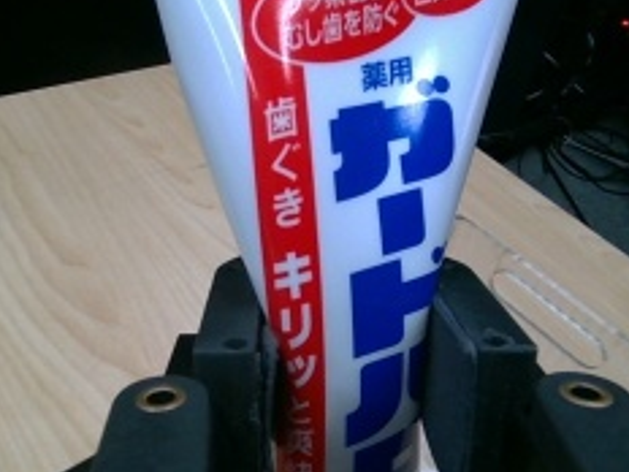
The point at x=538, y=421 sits 6.7 cm from the camera.
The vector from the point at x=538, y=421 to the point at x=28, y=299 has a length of 33.1 cm.
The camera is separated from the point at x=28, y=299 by 33.6 cm.
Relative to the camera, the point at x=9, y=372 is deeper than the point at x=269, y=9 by 23.0 cm.
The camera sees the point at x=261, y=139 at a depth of 7.3 cm.
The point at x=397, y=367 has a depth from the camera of 8.7 cm.
